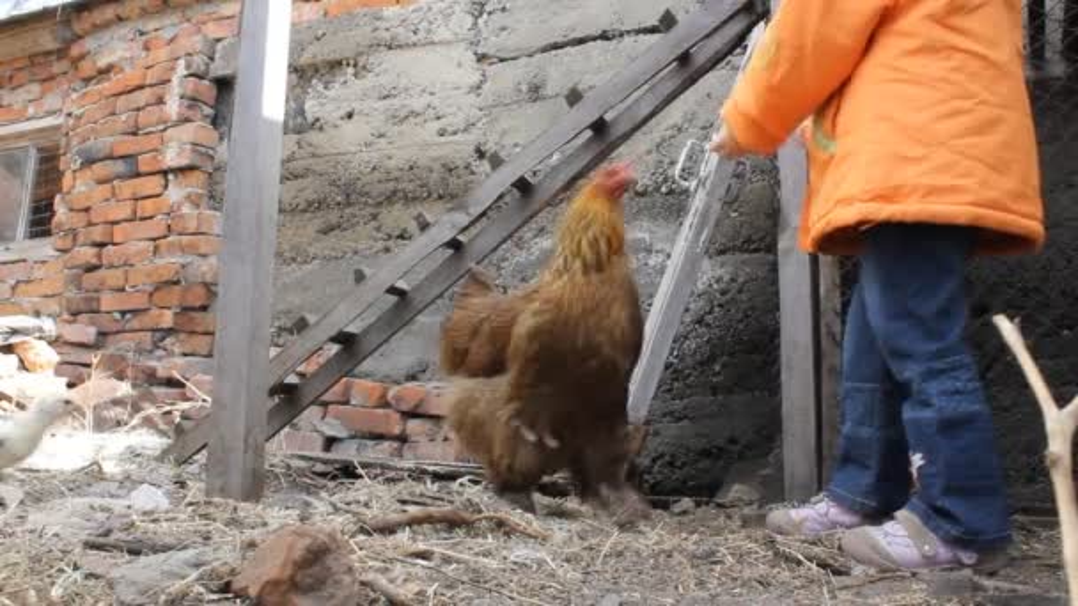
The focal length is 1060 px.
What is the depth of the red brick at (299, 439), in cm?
437.9
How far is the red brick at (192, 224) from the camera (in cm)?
492.2
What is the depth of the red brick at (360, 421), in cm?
438.3
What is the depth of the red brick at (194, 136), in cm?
499.2
